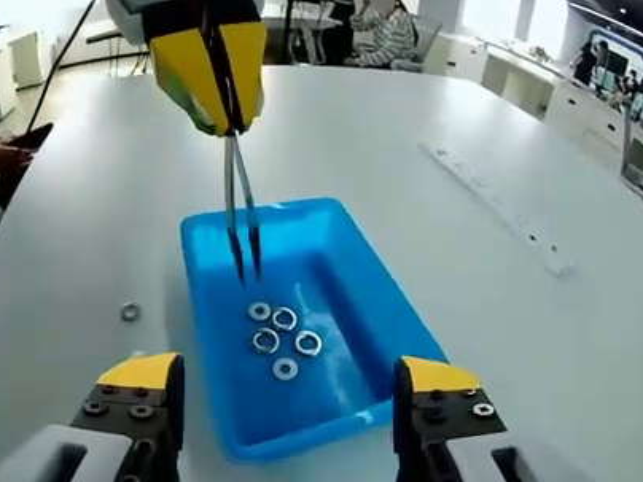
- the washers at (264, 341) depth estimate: 21.7 centimetres
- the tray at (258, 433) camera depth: 17.0 centimetres
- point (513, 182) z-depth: 45.5 centimetres
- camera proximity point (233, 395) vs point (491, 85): Point (233, 395)
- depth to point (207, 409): 17.7 centimetres
